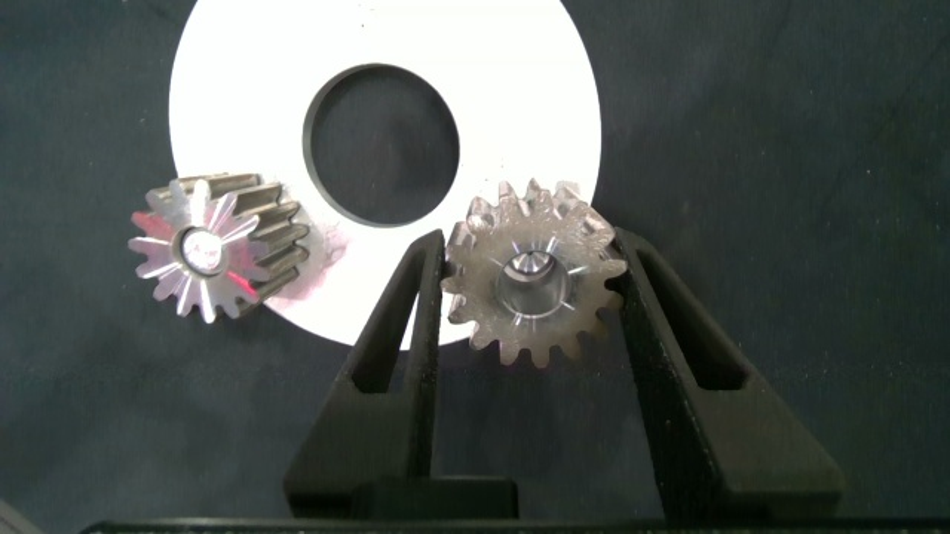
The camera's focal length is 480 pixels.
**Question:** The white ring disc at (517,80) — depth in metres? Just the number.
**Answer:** 0.145

